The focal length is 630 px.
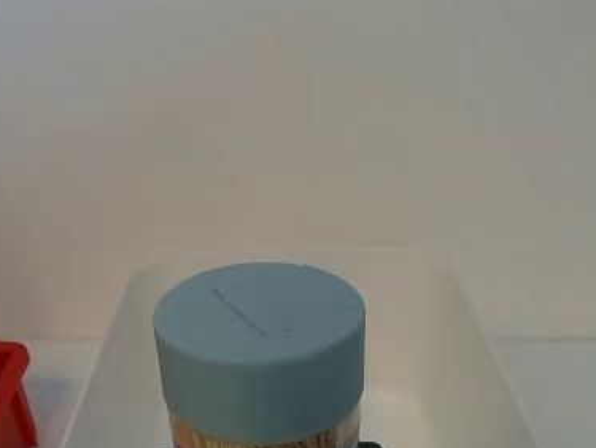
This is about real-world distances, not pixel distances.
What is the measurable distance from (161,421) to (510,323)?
0.275m

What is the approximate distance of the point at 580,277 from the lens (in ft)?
1.526

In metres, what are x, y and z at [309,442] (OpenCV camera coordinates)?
(0.002, 0.043, 0.120)

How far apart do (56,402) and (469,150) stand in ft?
1.104

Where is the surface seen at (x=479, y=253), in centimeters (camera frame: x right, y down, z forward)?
(12.9, 2.2, 45.6)

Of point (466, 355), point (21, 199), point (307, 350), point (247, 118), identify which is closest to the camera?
point (307, 350)

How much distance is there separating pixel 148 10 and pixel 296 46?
0.090m

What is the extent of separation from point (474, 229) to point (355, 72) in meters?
0.141

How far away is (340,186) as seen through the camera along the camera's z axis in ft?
1.413

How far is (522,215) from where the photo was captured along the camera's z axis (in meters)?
0.440

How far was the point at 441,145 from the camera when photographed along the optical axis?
1.363 ft

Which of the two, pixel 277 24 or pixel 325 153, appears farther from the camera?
pixel 325 153

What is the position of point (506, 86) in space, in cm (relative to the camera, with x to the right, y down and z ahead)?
(12.5, -8.2, 39.6)

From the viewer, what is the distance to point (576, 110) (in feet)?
1.320

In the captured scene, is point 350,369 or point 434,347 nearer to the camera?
point 350,369

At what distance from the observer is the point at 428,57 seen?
0.388m

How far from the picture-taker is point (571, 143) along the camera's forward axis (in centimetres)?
41.3

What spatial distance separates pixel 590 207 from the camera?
0.436m

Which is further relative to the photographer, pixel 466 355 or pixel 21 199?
pixel 21 199

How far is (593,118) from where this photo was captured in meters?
0.404

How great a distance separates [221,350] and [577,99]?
1.156 ft

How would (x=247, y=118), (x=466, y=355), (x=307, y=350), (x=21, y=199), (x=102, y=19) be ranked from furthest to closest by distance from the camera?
(x=21, y=199)
(x=247, y=118)
(x=102, y=19)
(x=466, y=355)
(x=307, y=350)

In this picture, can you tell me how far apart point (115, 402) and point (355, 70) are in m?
0.239
